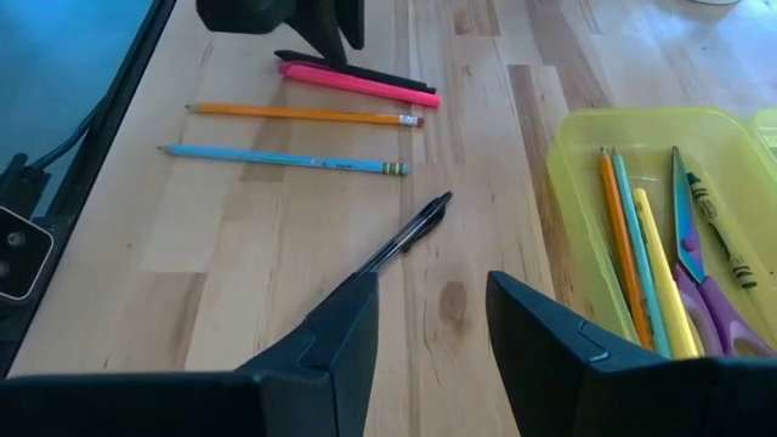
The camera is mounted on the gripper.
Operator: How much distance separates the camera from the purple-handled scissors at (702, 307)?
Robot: 23.2 cm
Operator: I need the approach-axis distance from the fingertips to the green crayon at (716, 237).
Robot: 15.2 cm
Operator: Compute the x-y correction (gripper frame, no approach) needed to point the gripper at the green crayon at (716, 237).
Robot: right by 21.0 cm / down by 5.0 cm
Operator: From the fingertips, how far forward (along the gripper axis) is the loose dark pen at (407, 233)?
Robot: 14.5 cm
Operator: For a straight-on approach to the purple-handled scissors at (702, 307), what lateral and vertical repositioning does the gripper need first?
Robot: right by 17.1 cm / down by 7.5 cm
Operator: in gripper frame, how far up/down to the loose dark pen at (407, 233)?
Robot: down by 4.5 cm
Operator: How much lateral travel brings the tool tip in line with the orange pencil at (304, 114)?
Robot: left by 8.4 cm
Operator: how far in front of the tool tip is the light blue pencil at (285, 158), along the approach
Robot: 19.0 cm
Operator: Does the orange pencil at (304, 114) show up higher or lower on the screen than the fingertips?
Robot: higher
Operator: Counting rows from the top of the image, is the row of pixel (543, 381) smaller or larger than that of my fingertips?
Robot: larger
